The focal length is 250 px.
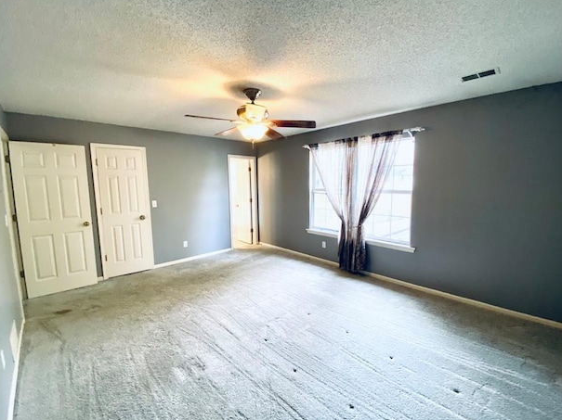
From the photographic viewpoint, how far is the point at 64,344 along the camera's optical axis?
2.42 m

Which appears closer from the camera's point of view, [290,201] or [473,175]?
[473,175]

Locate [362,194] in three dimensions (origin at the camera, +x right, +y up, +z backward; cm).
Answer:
(129, 25, -387)

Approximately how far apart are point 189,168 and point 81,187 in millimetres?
1673

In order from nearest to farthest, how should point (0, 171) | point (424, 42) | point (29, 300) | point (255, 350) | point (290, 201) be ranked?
point (424, 42) < point (255, 350) < point (0, 171) < point (29, 300) < point (290, 201)

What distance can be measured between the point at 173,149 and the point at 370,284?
13.3ft

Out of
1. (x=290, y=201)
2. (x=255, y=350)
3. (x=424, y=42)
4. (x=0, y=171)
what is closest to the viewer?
(x=424, y=42)

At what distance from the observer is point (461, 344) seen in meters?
2.26

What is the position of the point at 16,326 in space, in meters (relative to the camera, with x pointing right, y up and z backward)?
(-2.46, -1.09, -2.39)

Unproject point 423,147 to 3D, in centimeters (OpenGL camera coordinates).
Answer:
(190, 83, -326)

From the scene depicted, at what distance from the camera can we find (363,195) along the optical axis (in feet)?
12.6

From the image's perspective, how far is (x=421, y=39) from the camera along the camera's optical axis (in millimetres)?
1688

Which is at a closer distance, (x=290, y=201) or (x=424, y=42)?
(x=424, y=42)

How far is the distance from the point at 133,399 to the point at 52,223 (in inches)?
116

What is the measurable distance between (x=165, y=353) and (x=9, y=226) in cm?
243

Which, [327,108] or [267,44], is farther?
[327,108]

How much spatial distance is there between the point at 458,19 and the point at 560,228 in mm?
2357

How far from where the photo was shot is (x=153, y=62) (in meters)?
2.00

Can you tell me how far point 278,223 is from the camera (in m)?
5.59

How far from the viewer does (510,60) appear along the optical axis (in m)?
1.96

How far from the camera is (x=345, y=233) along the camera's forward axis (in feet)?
13.6

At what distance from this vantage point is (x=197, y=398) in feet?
5.82

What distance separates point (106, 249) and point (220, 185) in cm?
228
